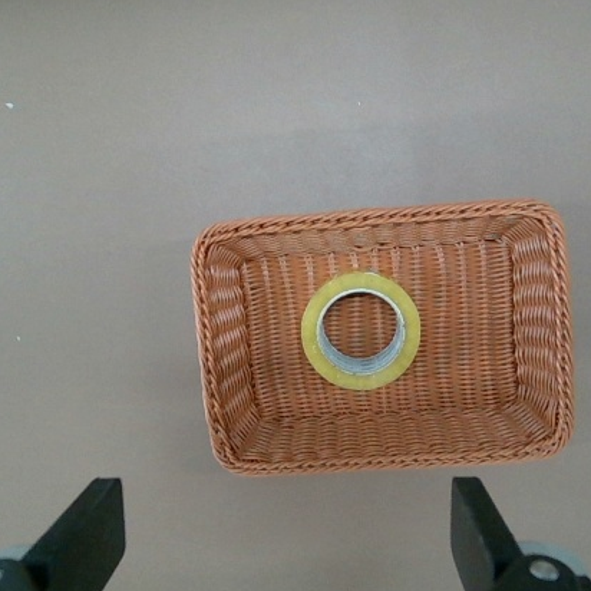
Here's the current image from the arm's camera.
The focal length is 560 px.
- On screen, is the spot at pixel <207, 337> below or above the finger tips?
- above
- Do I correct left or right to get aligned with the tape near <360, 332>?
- right
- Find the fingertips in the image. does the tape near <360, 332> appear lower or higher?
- higher
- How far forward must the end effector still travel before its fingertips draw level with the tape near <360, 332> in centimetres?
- 40.8 cm
